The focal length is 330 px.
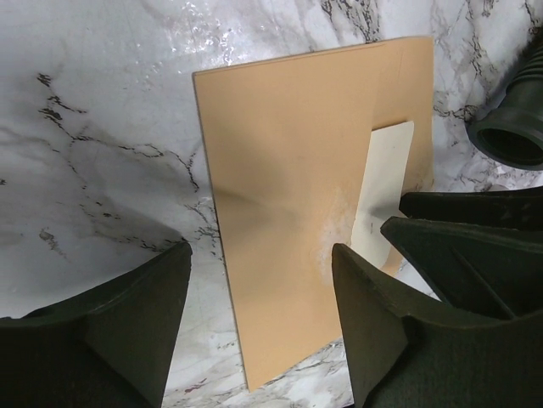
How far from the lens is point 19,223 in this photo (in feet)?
0.363

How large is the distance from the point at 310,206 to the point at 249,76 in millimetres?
79

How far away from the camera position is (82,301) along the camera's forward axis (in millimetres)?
83

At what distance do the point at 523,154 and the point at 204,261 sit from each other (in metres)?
0.225

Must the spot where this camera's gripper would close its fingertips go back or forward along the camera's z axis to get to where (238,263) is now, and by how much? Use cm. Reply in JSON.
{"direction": "forward", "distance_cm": 2.6}

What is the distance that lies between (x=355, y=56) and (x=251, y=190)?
78 mm

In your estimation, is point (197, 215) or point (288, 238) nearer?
point (197, 215)

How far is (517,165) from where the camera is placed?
0.233 m

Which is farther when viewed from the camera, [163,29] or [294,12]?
[294,12]

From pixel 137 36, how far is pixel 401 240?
0.528 feet

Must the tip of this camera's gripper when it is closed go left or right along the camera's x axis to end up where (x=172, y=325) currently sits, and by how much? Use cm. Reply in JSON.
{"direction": "left", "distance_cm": 3.1}

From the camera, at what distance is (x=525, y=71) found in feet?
0.704

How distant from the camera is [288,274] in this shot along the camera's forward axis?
7.91 inches

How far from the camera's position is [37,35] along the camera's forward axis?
91mm

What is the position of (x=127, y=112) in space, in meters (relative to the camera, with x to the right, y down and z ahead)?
(-0.050, -0.032, 0.112)

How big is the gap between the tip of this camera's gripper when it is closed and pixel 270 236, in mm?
28

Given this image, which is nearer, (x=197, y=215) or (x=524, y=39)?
(x=197, y=215)

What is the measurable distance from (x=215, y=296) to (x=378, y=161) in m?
0.121

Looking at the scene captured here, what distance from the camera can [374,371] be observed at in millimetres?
87

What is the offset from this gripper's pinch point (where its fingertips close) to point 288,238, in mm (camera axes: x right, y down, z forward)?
(14, -2, 35)

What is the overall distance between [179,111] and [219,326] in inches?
4.93

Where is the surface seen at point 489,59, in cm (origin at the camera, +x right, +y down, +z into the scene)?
(13.8, -9.5, 21.1)

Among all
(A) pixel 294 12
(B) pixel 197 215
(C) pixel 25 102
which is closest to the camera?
(C) pixel 25 102

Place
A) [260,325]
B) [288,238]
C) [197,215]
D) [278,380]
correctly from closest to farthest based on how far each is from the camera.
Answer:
[197,215] < [288,238] < [260,325] < [278,380]

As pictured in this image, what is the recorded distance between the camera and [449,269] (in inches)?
7.05

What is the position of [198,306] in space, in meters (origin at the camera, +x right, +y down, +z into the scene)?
(-0.040, 0.052, 0.175)

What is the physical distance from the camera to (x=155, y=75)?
112 mm
